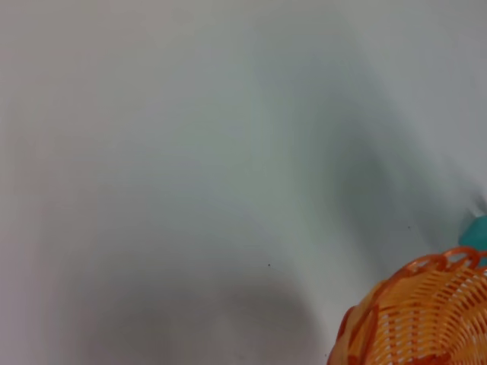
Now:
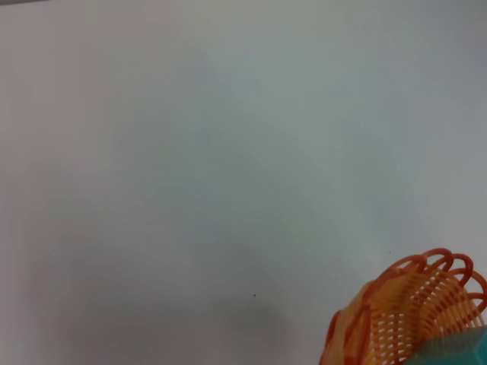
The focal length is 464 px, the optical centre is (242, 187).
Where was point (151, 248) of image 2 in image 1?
[171, 233]
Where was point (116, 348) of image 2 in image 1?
[134, 334]
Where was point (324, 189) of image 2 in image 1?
[351, 179]
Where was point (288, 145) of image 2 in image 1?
[314, 132]
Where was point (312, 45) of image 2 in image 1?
[343, 28]
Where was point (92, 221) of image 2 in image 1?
[113, 204]
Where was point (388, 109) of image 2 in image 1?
[420, 97]
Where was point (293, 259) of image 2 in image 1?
[316, 250]
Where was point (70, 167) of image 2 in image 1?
[92, 148]
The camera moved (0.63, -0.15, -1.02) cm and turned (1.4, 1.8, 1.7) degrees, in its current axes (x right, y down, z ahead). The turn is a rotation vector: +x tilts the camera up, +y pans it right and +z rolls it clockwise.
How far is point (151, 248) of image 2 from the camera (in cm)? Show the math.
Match in image 1: (171, 233)
Lens distortion: small
Corrected for the turn = (171, 233) rotated by (-1.4, -1.8, -1.7) degrees = (157, 247)
Shift in x = 157 - 151 = 6 px, too small to triangulate
Estimated depth: about 31.5 cm
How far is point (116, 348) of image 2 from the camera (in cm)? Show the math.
Match in image 1: (134, 334)
Lens distortion: small
Corrected for the turn = (134, 334) rotated by (-1.4, -1.8, -1.7) degrees = (122, 351)
Shift in x = 122 - 116 = 6 px, too small to triangulate
Estimated depth: about 29.9 cm
